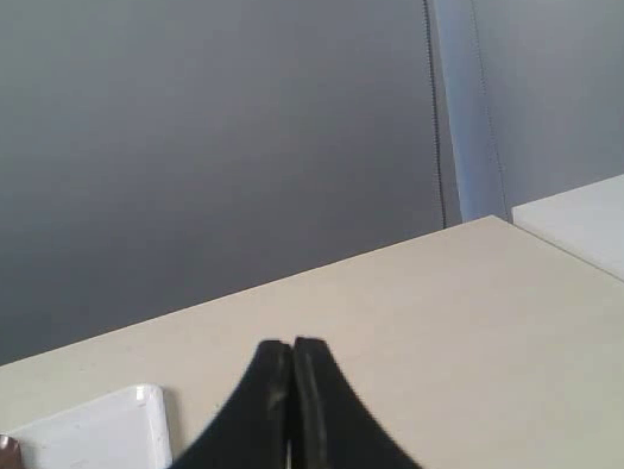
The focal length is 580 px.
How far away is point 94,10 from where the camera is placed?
2.509ft

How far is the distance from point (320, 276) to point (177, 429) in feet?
0.85

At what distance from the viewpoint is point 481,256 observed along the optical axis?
2.120 feet

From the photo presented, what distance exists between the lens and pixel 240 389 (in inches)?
3.71

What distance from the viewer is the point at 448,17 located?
3.065 ft

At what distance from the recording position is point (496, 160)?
101.3 cm

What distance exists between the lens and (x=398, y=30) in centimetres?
92.4

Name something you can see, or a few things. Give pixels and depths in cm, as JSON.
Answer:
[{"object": "tray", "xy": [98, 445], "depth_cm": 48.1}]

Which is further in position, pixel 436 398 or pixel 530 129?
pixel 530 129

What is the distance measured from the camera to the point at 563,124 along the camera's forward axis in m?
0.86

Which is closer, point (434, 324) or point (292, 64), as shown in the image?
point (434, 324)

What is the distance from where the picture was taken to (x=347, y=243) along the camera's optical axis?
1013mm

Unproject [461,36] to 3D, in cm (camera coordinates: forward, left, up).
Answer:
(94.7, -24.0, 31.8)

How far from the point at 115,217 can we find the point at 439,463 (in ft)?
2.04

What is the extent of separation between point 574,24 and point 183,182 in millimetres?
584

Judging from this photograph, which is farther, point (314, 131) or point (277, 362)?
point (314, 131)

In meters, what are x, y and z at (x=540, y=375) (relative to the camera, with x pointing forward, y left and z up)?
(0.453, -0.172, -0.106)

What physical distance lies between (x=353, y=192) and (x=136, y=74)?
0.39 m
